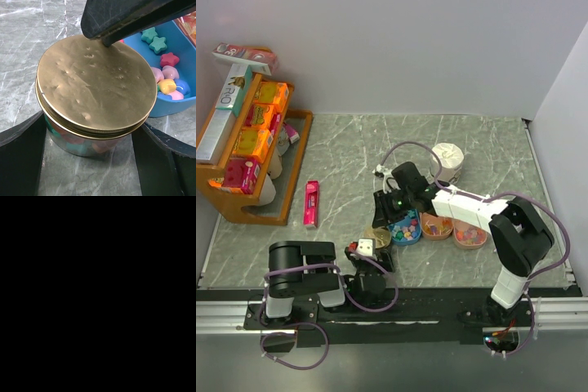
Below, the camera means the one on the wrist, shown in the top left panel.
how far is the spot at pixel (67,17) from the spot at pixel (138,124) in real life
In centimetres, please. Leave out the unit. 20.8
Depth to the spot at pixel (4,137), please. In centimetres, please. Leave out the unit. 8.9
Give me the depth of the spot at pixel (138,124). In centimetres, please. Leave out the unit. 10.1
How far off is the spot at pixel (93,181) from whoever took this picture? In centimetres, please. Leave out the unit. 13.4
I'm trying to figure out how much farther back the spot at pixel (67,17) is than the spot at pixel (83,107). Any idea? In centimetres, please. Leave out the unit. 14.7
